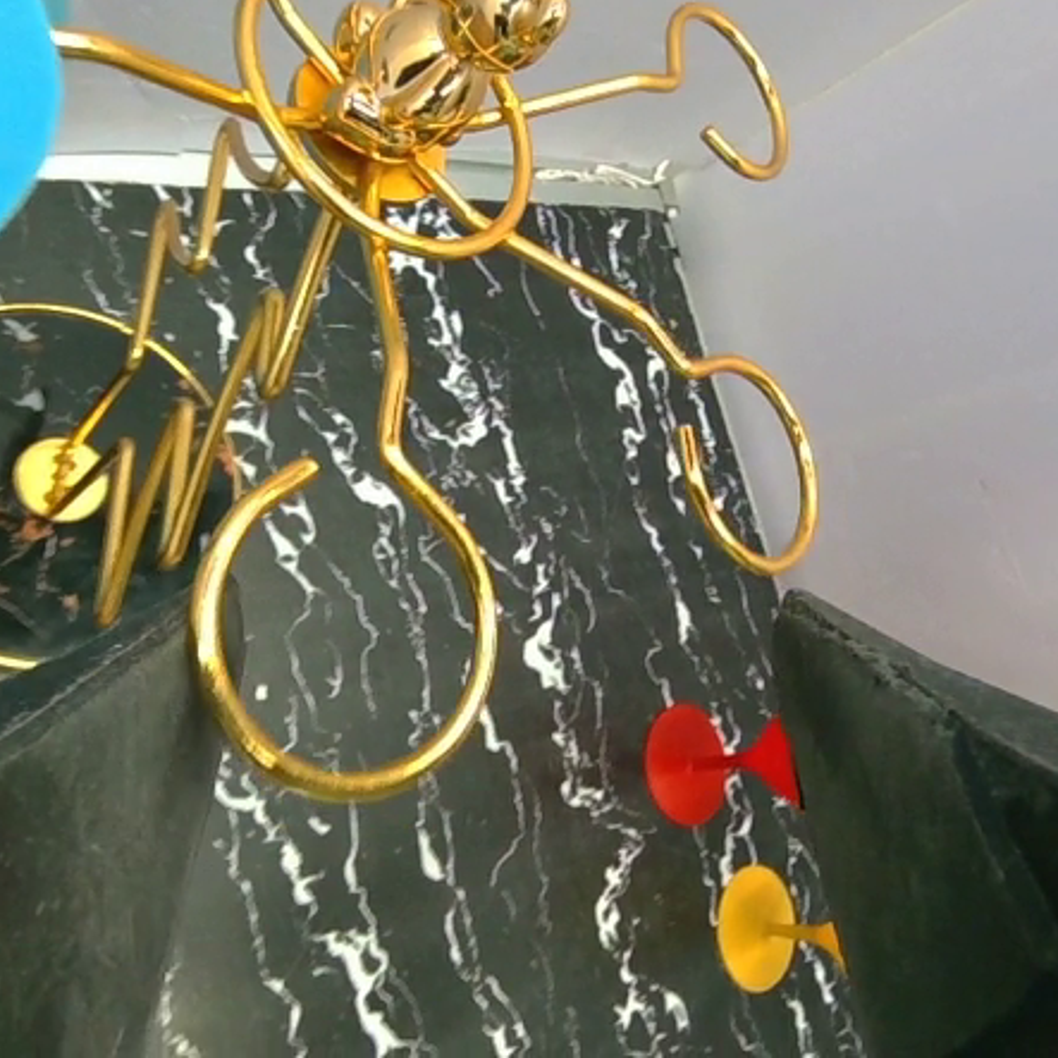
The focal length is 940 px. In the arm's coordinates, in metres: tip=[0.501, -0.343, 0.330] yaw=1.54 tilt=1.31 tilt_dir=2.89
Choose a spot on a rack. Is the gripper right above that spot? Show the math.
Rack: at (414, 56)
Going straight down, the gripper lands at: (33, 746)
Gap right in the picture ≈ -0.026 m (measured in the arm's xy plane; from this camera angle, the point appears right of the landing spot)
Gap up in the picture ≈ 0.095 m
Picture right, in the arm's axes = (cos(yaw), sin(yaw)) = (cos(1.54), sin(1.54)) = (0.031, 1.000)
Picture up, in the arm's axes = (-sin(yaw), cos(yaw)) = (-1.000, 0.031)
Move = gap right × picture right + gap up × picture up = -0.026 × (0.031, 1.000) + 0.095 × (-1.000, 0.031) = (-0.096, -0.023) m
New position = tip + move = (0.501, -0.343) + (-0.096, -0.023) = (0.405, -0.366) m
Length of the move = √((-0.096)² + (-0.023)²) = 0.099 m
Lined up (within 0.02 m)? 0.099 ≥ 0.02, so no
